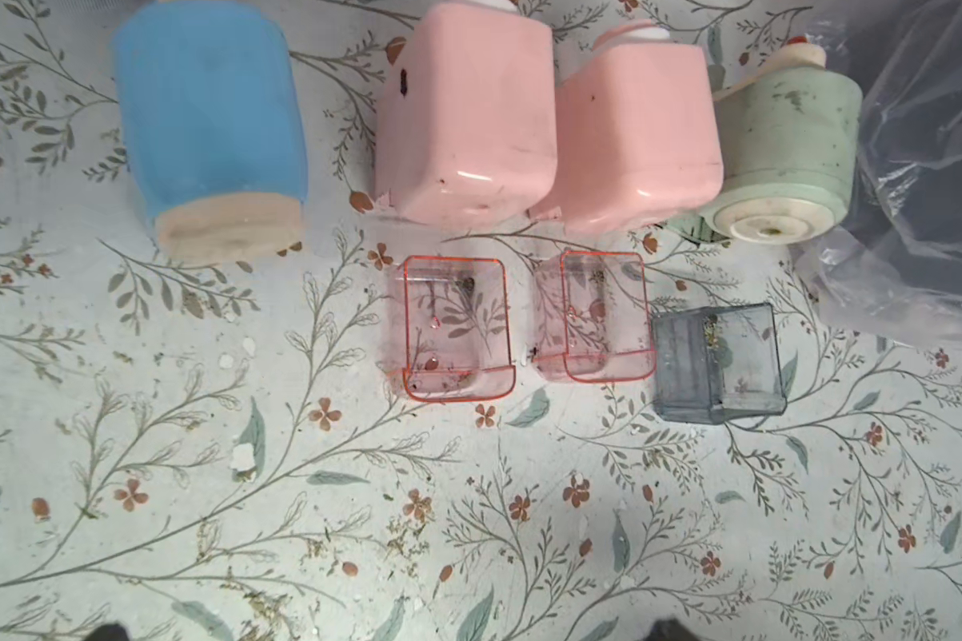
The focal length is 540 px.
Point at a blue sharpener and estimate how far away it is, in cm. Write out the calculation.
Pixel: (208, 121)
Edges: (122, 133), (298, 107)
Size in pixels = √((298 - 122)² + (133 - 107)²) = 178 px
True size ≈ 5.4 cm
Distance from the camera = focal length · true size / size in pixels = 540 · 5.4 / 178 = 16.4 cm
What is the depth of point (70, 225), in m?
0.22
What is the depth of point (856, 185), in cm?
29.1
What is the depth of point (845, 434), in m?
0.35
